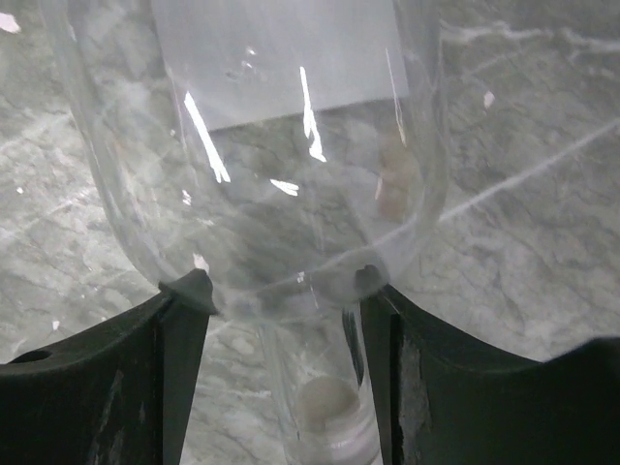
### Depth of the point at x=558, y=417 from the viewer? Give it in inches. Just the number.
1.6

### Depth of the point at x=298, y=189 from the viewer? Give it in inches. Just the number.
6.5

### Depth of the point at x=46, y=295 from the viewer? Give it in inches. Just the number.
6.8

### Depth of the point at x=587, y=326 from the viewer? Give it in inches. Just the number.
7.4

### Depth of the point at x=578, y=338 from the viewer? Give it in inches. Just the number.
7.5

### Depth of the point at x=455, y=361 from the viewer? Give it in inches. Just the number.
2.8

